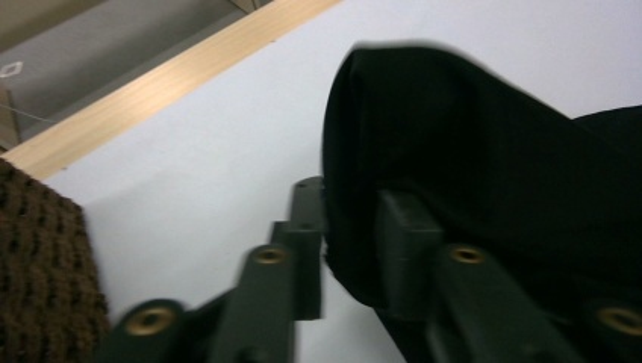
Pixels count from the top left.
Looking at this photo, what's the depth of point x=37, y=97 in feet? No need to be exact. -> 5 feet.
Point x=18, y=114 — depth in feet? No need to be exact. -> It's roughly 5 feet from the lens.
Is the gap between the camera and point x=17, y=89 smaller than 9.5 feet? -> yep
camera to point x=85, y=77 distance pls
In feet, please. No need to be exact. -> 5 feet from the camera.
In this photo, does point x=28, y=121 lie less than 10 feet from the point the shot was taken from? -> yep
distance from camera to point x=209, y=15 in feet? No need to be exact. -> It's about 5 feet away.
